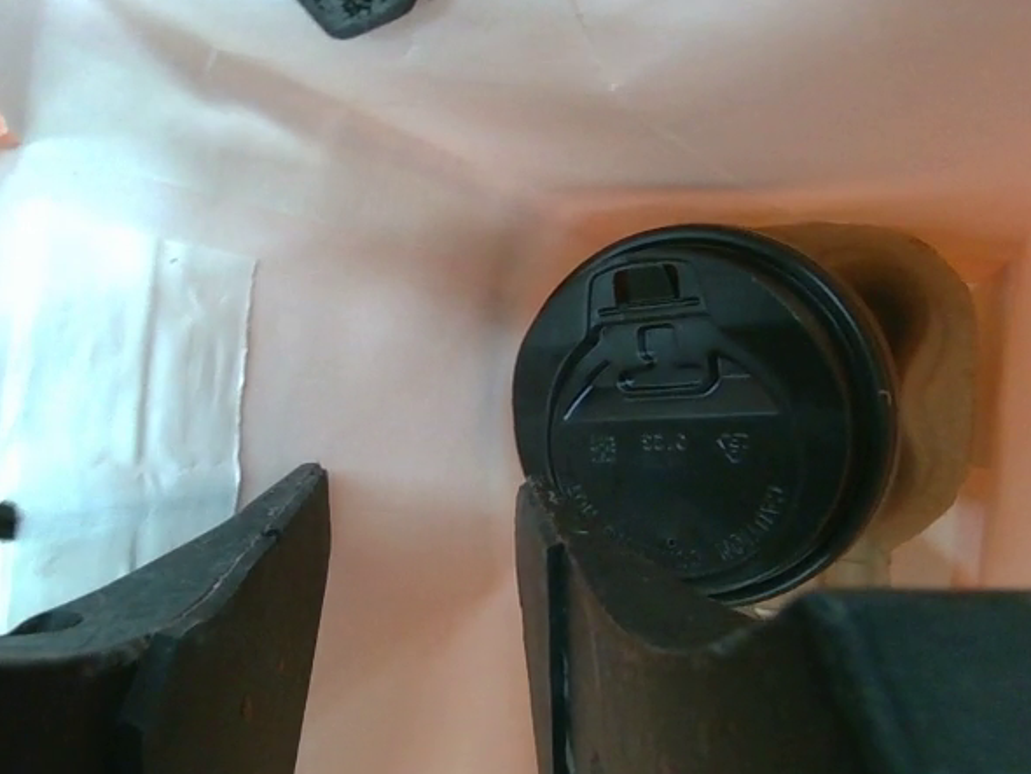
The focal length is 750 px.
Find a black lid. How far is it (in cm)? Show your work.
Location: (706, 385)
Endpoints: (547, 300), (879, 500)
Apparent span = sqrt((879 - 547)^2 + (500 - 300)^2) = 388 px
True span ≈ 7.6 cm
Distance from the camera = focal length * true span / apparent span = 750 * 7.6 / 388 = 14.7 cm
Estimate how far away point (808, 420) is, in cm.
14.2
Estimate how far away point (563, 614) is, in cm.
7.8
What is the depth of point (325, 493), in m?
0.137
